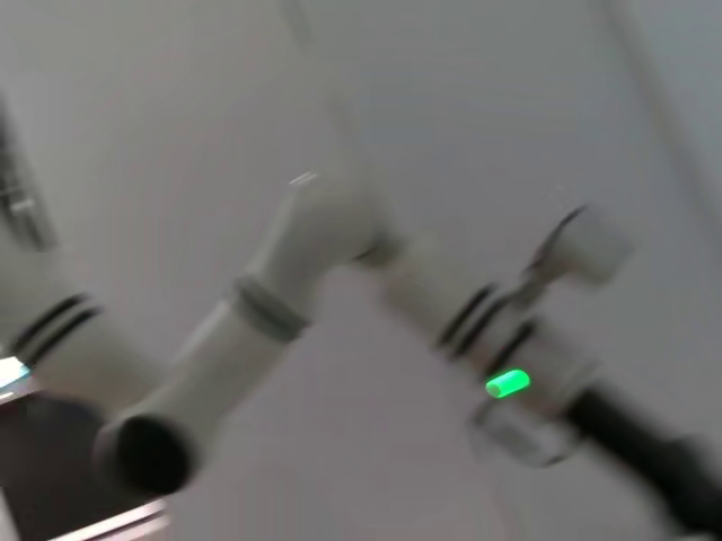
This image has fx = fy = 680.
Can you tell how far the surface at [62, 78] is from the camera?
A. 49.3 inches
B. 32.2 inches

B

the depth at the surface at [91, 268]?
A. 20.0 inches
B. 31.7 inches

B

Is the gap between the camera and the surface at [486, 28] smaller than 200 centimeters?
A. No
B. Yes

B

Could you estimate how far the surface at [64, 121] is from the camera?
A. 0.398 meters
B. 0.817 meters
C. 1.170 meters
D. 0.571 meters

B

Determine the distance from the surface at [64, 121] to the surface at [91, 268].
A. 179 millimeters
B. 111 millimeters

A

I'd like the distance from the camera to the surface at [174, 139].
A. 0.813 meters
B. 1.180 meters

A

